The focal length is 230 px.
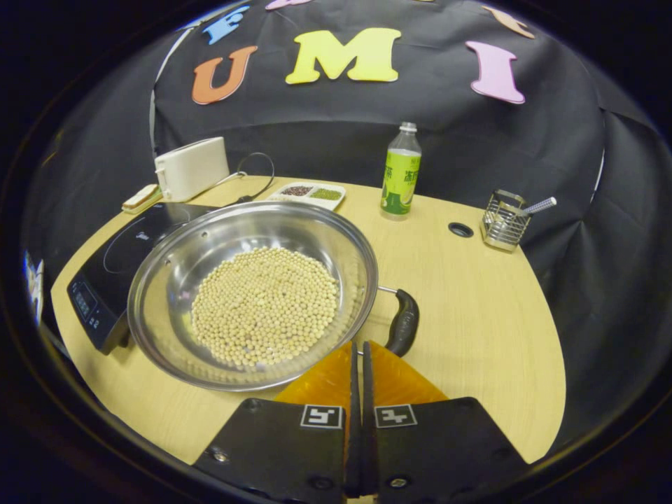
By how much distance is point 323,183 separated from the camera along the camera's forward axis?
0.55 metres

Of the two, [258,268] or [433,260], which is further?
[433,260]

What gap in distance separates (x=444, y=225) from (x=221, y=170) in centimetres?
66.1

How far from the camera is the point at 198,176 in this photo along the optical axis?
0.51m

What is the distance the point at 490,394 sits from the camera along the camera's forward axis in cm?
14.8

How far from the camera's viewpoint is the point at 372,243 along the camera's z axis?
0.37 metres

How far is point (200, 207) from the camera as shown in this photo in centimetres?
36.4

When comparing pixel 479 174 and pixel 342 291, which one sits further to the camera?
pixel 479 174

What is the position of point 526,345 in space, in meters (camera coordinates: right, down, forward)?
(0.246, 0.139, 0.188)

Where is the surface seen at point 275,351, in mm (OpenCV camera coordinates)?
(-63, 112, 200)

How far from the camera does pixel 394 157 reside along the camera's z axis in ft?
1.19

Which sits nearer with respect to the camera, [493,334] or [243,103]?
[493,334]

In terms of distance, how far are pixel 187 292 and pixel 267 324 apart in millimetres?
130

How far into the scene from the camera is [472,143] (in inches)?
19.80

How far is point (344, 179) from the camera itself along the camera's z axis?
0.70 metres

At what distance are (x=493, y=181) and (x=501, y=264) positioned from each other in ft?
1.35

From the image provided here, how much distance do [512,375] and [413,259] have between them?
246mm
